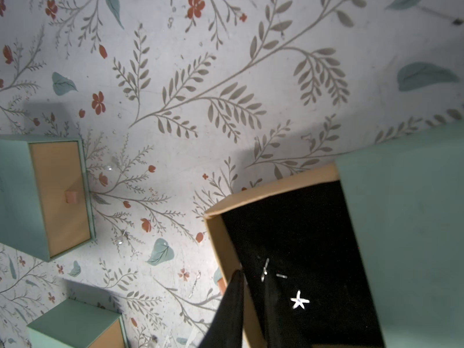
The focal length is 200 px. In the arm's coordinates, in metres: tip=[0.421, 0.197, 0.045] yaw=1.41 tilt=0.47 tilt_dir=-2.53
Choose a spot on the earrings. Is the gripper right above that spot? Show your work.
Earrings: at (299, 300)
Going straight down, the gripper lands at: (267, 261)
Offset right in the image ≈ 0.018 m
Offset up in the image ≈ -0.017 m
Image right, in the arm's axes = (cos(yaw), sin(yaw)) = (cos(1.41), sin(1.41)) = (0.160, 0.987)
Image up, in the arm's axes = (-sin(yaw), cos(yaw)) = (-0.987, 0.160)
Move = offset right × image right + offset up × image up = 0.018 × (0.160, 0.987) + (-0.017) × (-0.987, 0.160) = (0.020, 0.015) m
New position = tip + move = (0.421, 0.197) + (0.020, 0.015) = (0.441, 0.212) m
Distance to move = √(0.020² + 0.015²) = 0.025 m
Lined up (within 0.02 m)? 0.025 ≥ 0.02, so no
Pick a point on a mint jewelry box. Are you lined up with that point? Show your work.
Mint jewelry box: at (453, 225)
Going straight down, the gripper lands at: (267, 261)
Offset right in the image ≈ 0.069 m
Offset up in the image ≈ 0.038 m
Image right, in the arm's axes = (cos(yaw), sin(yaw)) = (cos(1.41), sin(1.41)) = (0.160, 0.987)
Image up, in the arm's axes = (-sin(yaw), cos(yaw)) = (-0.987, 0.160)
Move = offset right × image right + offset up × image up = 0.069 × (0.160, 0.987) + 0.038 × (-0.987, 0.160) = (-0.026, 0.074) m
New position = tip + move = (0.421, 0.197) + (-0.026, 0.074) = (0.395, 0.271) m
Distance to move = √((-0.026)² + 0.074²) = 0.078 m
Lined up (within 0.02 m)? 0.078 ≥ 0.02, so no
